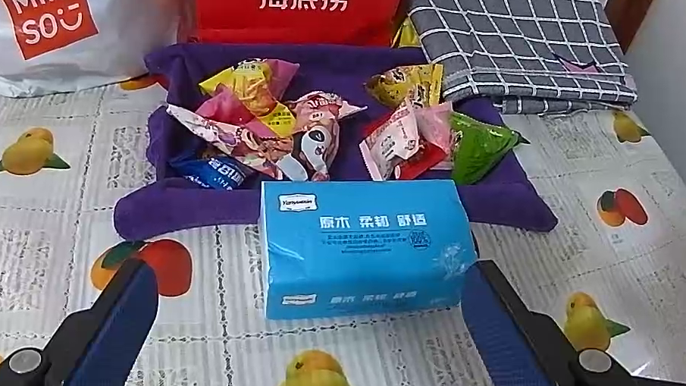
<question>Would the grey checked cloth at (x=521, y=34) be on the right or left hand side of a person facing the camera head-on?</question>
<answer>Left</answer>
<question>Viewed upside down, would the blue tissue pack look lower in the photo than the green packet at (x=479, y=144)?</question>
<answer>No</answer>
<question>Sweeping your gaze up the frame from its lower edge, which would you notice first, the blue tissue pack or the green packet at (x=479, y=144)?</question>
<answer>The blue tissue pack</answer>
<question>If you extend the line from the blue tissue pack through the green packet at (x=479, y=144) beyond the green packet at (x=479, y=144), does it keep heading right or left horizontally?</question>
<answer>Right</answer>
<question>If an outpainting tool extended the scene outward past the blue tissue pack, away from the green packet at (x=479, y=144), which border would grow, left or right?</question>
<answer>Left</answer>
